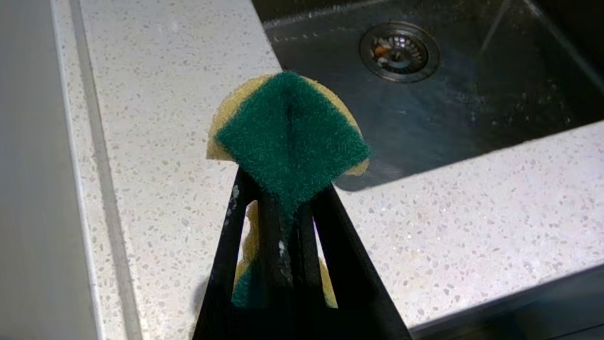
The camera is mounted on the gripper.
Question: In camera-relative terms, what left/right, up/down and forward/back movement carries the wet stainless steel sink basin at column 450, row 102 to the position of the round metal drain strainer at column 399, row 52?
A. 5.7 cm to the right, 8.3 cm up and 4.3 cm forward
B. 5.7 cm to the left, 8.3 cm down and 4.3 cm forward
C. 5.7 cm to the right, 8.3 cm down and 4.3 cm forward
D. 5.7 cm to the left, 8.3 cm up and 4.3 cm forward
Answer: D

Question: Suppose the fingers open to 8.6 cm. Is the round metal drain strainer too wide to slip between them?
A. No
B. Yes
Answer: B

